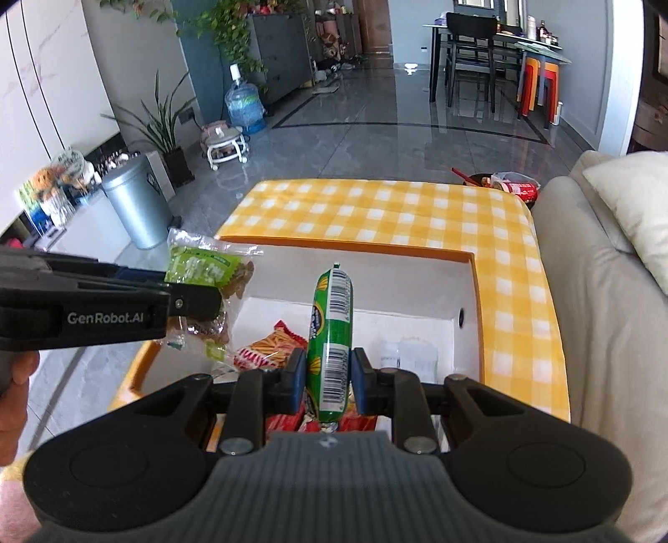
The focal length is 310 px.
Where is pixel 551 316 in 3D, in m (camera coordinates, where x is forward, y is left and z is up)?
(0.350, -0.304, -0.047)

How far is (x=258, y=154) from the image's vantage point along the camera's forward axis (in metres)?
1.861

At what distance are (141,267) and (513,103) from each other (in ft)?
10.824

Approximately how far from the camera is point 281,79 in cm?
246.5

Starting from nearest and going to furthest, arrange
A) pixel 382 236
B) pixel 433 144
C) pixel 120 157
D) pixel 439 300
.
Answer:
pixel 439 300
pixel 382 236
pixel 120 157
pixel 433 144

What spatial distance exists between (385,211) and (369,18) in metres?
5.672

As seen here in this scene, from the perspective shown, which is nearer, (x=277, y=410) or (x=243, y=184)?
(x=277, y=410)

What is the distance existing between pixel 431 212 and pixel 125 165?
4.235 ft

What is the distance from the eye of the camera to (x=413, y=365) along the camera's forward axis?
298 mm

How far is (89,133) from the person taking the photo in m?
1.163

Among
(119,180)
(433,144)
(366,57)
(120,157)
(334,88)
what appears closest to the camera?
(119,180)

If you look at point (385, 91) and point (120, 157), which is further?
point (385, 91)

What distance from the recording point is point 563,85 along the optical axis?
1.624 metres

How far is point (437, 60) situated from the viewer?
7.428 ft

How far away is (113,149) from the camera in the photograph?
134.6 cm

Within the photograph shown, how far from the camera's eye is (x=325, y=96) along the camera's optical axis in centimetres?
275.4

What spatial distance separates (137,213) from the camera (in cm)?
118.0

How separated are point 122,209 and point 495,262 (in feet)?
4.609

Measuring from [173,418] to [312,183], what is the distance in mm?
635

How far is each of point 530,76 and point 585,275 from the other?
2.208m

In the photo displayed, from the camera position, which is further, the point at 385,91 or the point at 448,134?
the point at 385,91

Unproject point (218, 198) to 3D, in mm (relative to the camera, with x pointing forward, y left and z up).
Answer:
(1530, 581, 438)

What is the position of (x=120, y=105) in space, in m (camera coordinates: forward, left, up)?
(1.306, 1.226, 1.032)
